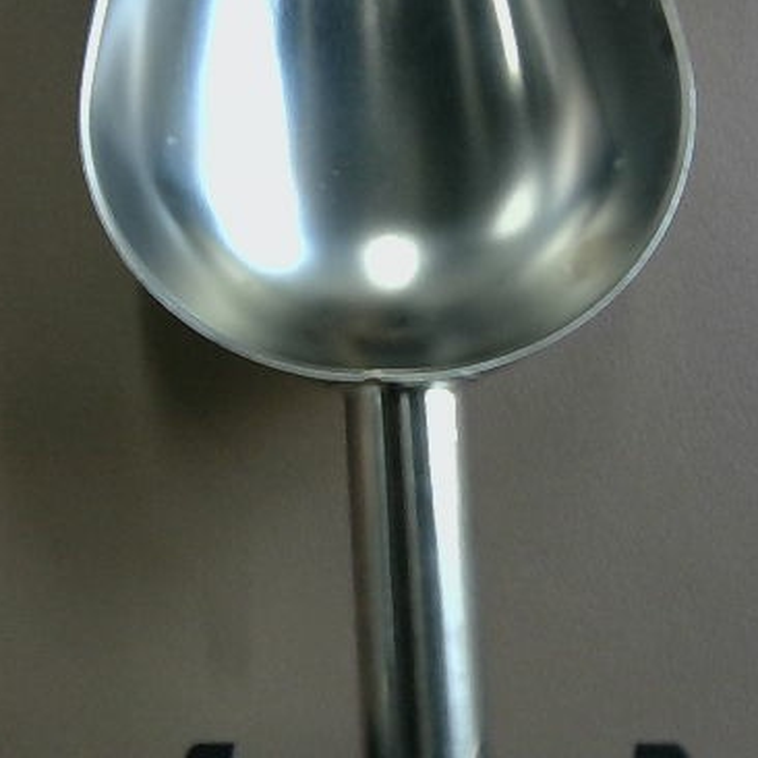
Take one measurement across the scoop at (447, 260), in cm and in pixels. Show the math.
Physical size ~ 8.0 cm
Edges: (127, 260), (643, 260)
Apparent size = 643 - 127 = 516 px
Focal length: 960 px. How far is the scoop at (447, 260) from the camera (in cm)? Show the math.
Depth = focal length * physical size / apparent size = 960 * 8.0 / 516 = 14.9 cm
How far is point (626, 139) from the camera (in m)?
0.159
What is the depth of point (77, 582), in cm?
18.6
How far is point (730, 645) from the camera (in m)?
0.184
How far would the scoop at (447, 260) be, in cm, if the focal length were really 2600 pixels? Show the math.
Depth = focal length * physical size / apparent size = 2600 * 8.0 / 516 = 40.3 cm
